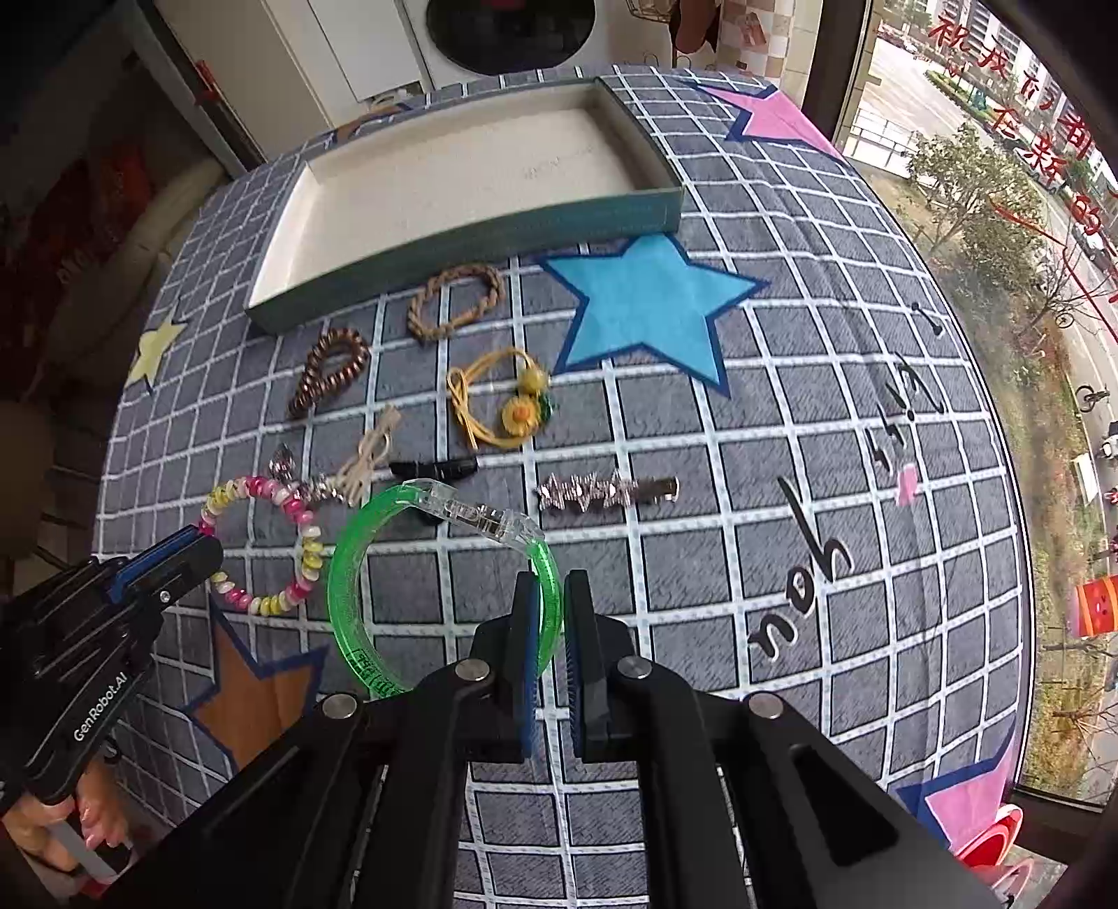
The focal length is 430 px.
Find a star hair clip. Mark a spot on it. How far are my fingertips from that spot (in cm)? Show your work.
Where the fingertips would meet: pixel (550, 596), depth ≈ 12.9 cm
Star hair clip: pixel (584, 490), depth ≈ 19.2 cm
Ahead = object depth - fingertip depth = 19.2 - 12.9 = 6.3 cm
Right of the fingertips ≈ 1.5 cm
Down from the fingertips ≈ -3.1 cm
Distance = √(ahead² + right² + down²) = √(6.3² + 1.5² + (-3.1)²) = 7.2 cm
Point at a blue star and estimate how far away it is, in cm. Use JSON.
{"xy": [646, 295], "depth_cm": 21.8}
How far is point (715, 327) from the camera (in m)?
0.21
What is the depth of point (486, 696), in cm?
7.1
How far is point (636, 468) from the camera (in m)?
0.19
